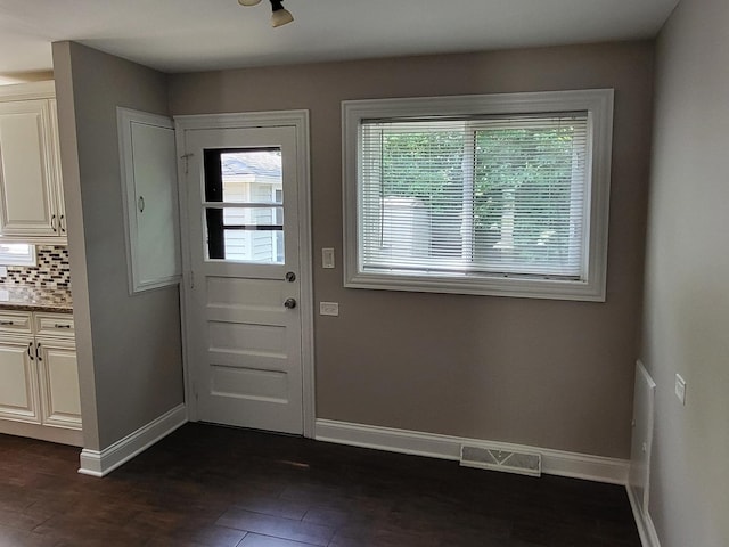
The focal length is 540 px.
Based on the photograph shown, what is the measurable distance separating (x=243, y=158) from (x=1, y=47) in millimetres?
1437

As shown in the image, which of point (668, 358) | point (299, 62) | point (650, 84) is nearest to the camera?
point (668, 358)

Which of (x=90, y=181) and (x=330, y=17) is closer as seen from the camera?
(x=330, y=17)

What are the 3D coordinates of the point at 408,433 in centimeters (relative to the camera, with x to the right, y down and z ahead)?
(28, 103, 347)

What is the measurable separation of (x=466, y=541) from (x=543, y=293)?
1.39 m

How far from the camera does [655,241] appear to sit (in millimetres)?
2623

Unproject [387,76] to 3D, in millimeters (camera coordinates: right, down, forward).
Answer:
(140, -1178, 3225)

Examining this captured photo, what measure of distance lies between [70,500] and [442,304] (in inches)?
92.6

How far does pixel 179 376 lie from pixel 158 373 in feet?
0.76

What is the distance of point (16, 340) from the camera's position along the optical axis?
3.51m

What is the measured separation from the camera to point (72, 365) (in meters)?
3.39

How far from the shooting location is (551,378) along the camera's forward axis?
3.16 meters

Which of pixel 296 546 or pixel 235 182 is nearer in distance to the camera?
pixel 296 546

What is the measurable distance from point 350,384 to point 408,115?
1.75 meters

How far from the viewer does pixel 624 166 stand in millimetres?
2881

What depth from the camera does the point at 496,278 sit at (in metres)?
3.16

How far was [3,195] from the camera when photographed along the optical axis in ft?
11.5

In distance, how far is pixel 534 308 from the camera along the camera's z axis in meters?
3.14

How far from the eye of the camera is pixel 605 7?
7.77 feet

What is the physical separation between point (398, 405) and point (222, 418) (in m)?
1.32

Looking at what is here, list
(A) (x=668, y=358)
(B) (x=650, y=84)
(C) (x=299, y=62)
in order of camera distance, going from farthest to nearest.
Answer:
1. (C) (x=299, y=62)
2. (B) (x=650, y=84)
3. (A) (x=668, y=358)

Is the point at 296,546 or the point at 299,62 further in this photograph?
the point at 299,62

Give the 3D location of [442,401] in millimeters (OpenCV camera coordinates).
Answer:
(491, 806, 3385)
